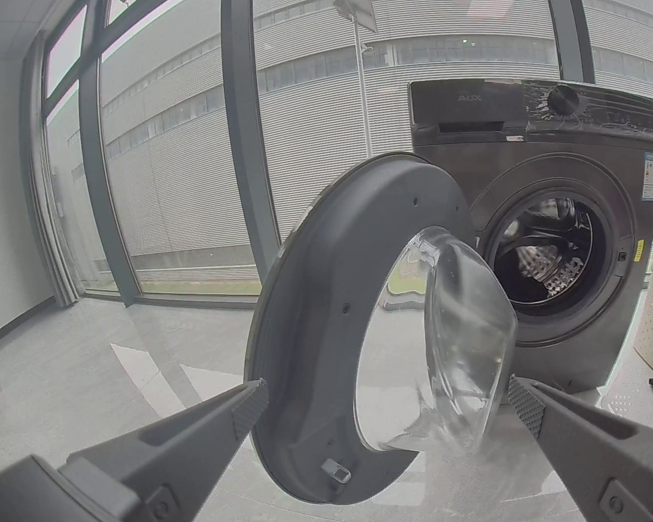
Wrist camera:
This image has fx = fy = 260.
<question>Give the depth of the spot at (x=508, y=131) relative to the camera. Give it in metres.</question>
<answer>0.352 metres.</answer>
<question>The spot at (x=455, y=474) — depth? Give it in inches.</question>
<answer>18.1 inches.</answer>
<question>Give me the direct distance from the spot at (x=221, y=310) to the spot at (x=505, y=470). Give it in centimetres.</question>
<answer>160.6 centimetres.</answer>
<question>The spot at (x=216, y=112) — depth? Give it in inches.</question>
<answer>46.8 inches.</answer>
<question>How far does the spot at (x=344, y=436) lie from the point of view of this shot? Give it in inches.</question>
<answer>8.0 inches.</answer>
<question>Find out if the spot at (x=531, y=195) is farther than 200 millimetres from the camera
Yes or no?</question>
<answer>Yes.</answer>
